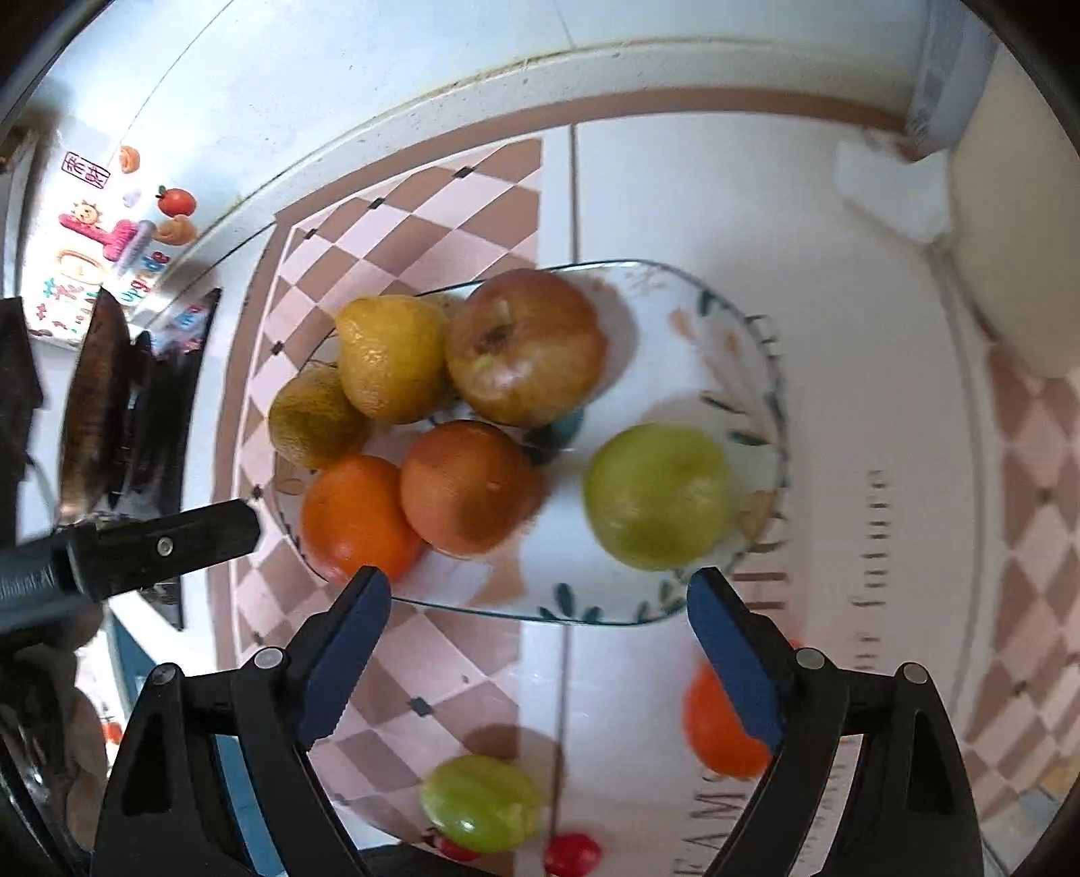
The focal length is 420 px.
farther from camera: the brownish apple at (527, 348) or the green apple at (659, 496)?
The brownish apple.
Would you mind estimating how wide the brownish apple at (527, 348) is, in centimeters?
6.0 cm.
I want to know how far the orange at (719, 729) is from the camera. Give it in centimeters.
11.8 cm.
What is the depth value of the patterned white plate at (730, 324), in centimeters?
15.4 cm.
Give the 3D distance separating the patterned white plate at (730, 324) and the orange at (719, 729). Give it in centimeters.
15.9 cm.
